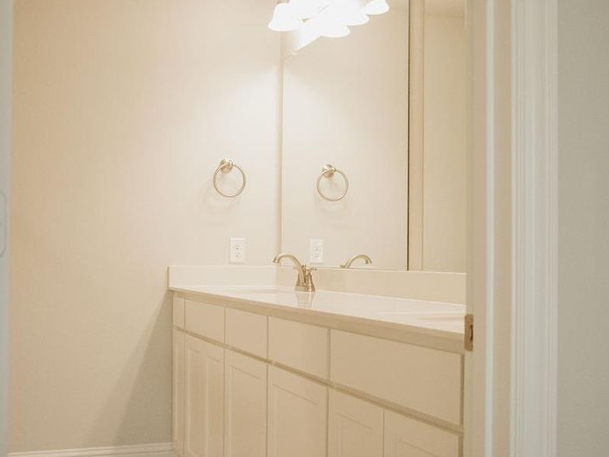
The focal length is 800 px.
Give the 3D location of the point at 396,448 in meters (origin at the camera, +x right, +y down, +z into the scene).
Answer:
(0.20, 0.47, 1.71)

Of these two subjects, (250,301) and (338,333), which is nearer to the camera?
(338,333)

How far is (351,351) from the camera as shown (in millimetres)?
1945

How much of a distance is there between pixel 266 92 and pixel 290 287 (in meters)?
0.95

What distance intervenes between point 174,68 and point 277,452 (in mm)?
1995

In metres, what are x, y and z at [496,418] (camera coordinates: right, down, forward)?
(0.30, 0.30, 1.27)

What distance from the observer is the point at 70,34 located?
3.52 metres

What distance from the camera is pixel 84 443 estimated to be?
3.50 meters

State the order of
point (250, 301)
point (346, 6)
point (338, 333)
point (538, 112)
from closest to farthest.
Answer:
point (538, 112), point (338, 333), point (250, 301), point (346, 6)

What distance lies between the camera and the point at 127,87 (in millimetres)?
3616

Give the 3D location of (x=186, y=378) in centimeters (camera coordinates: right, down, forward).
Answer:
(-51, 64, 342)

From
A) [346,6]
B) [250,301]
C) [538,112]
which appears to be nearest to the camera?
[538,112]

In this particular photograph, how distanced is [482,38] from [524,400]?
1.89ft

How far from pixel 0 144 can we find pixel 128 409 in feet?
8.86

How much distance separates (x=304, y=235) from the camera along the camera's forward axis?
361cm

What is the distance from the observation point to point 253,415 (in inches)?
102

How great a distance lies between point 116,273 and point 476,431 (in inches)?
99.7

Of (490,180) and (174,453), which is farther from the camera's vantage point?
(174,453)

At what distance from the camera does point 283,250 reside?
379cm

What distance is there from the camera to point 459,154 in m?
2.64

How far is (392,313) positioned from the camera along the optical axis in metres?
2.12

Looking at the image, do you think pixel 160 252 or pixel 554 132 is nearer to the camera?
pixel 554 132

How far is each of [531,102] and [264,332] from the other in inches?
56.8
